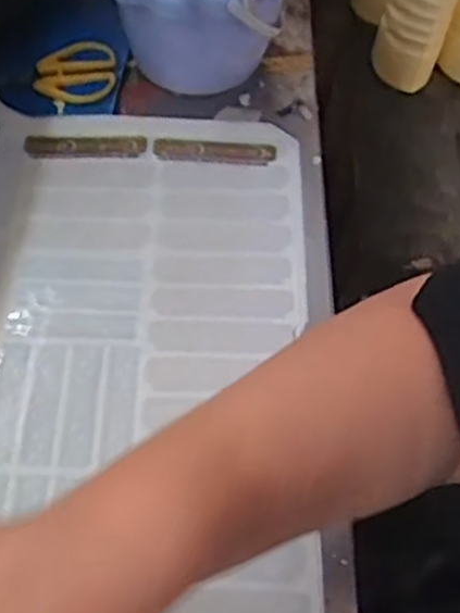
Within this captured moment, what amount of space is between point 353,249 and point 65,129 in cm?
36.7

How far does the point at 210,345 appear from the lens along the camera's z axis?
0.508 meters

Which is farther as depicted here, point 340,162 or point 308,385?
point 340,162

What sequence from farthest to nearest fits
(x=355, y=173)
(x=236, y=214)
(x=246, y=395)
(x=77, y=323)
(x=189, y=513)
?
(x=355, y=173)
(x=236, y=214)
(x=77, y=323)
(x=246, y=395)
(x=189, y=513)

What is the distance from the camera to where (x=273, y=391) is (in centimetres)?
30.3

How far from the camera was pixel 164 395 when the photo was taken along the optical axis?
0.491 meters

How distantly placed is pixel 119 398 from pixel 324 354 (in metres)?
0.197

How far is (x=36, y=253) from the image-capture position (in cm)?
55.5

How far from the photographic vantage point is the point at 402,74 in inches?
41.20

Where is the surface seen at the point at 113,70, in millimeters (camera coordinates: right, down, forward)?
(-95, -192, 646)

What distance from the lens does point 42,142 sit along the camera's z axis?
61.1 centimetres

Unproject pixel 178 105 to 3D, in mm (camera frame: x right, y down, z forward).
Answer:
(-41, -159, 636)

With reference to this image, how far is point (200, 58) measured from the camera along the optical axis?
602 millimetres

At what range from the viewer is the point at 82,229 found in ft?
1.870

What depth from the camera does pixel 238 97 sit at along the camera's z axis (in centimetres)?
64.4

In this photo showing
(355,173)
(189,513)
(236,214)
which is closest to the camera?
(189,513)

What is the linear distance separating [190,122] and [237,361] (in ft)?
0.724

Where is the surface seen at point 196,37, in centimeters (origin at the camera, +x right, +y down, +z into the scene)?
(-2.5, -19.2, 57.5)

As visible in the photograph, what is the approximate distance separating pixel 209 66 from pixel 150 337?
0.229 metres

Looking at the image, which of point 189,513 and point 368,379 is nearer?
point 189,513

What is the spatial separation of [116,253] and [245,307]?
0.102 meters

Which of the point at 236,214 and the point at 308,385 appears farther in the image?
the point at 236,214

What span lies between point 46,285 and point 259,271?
14.7 cm
